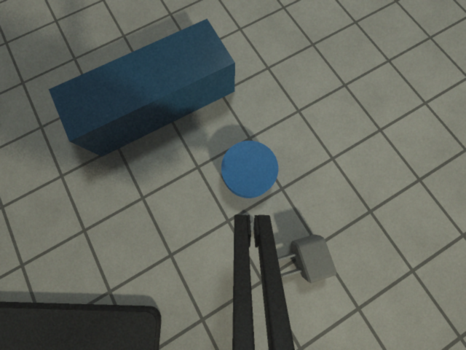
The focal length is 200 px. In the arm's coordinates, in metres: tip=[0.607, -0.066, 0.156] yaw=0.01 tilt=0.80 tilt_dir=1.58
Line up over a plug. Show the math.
Plug: at (311, 259)
Spot straight below the gripper: (246, 220)
Gap right in the image ≈ 0.049 m
Gap up in the image ≈ -0.028 m
Image right, in the arm's axes = (cos(yaw), sin(yaw)) = (cos(0.01), sin(0.01)) = (1.000, 0.010)
Image up, in the arm's axes = (-sin(yaw), cos(yaw)) = (-0.010, 1.000)
Move = gap right × image right + gap up × image up = 0.049 × (1.000, 0.010) + (-0.028) × (-0.010, 1.000) = (0.049, -0.028) m
Goal = tip + move = (0.607, -0.066) + (0.049, -0.028) = (0.656, -0.094) m
Distance to move = √(0.049² + (-0.028)²) = 0.056 m
Lined up before the move (within 0.02 m)? 0.056 ≥ 0.02, so no
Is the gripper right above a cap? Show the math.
Cap: at (249, 169)
Spot straight below the gripper: (246, 220)
Gap right in the image ≈ 0.001 m
Gap up in the image ≈ 0.043 m
Image right, in the arm's axes = (cos(yaw), sin(yaw)) = (cos(0.01), sin(0.01)) = (1.000, 0.010)
Image up, in the arm's axes = (-sin(yaw), cos(yaw)) = (-0.010, 1.000)
Move = gap right × image right + gap up × image up = 0.001 × (1.000, 0.010) + 0.043 × (-0.010, 1.000) = (0.001, 0.043) m
Goal = tip + move = (0.607, -0.066) + (0.001, 0.043) = (0.608, -0.023) m
Distance to move = √(0.001² + 0.043²) = 0.043 m
Lined up (within 0.02 m)? 0.043 ≥ 0.02, so no
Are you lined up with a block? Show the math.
Block: at (145, 89)
Spot straight below the gripper: (246, 220)
Gap right in the image ≈ -0.086 m
Gap up in the image ≈ 0.105 m
Image right, in the arm's axes = (cos(yaw), sin(yaw)) = (cos(0.01), sin(0.01)) = (1.000, 0.010)
Image up, in the arm's axes = (-sin(yaw), cos(yaw)) = (-0.010, 1.000)
Move = gap right × image right + gap up × image up = -0.086 × (1.000, 0.010) + 0.105 × (-0.010, 1.000) = (-0.087, 0.104) m
Goal = tip + move = (0.607, -0.066) + (-0.087, 0.104) = (0.520, 0.038) m
Distance to move = √((-0.087)² + 0.104²) = 0.136 m
Lined up (within 0.02 m)? 0.136 ≥ 0.02, so no
